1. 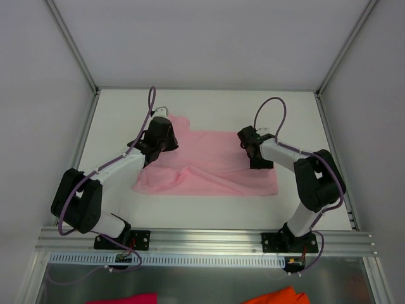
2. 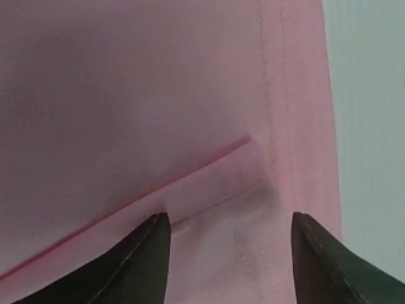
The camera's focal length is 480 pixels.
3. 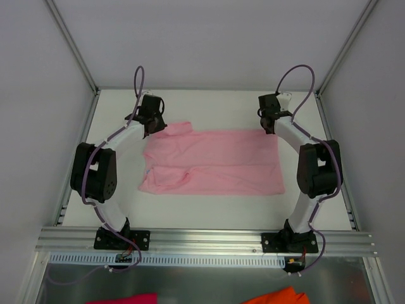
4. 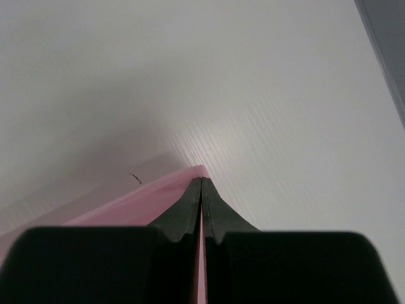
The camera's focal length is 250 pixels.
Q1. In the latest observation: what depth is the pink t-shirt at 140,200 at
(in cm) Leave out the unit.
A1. 22.8

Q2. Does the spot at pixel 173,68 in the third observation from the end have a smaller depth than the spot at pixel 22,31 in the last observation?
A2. yes

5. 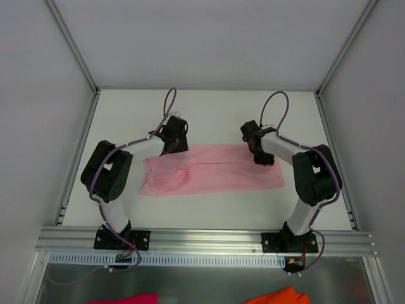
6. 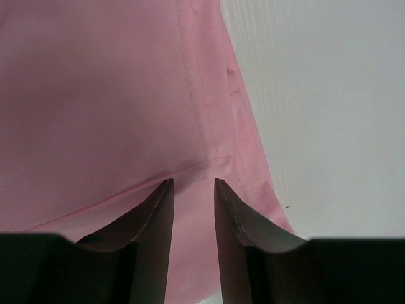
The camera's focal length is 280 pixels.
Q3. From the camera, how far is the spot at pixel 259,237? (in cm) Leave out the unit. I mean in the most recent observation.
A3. 7.5

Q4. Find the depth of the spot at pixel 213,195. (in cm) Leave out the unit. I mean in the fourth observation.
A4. 11.4

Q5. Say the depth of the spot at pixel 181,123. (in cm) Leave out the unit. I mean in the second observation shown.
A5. 14.9

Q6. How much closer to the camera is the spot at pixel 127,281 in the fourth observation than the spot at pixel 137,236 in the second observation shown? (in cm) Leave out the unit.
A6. 9.3

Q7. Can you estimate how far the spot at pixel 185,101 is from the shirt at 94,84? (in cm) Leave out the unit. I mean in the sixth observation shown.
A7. 4.6

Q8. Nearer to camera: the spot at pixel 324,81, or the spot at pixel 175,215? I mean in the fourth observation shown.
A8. spot at pixel 175,215

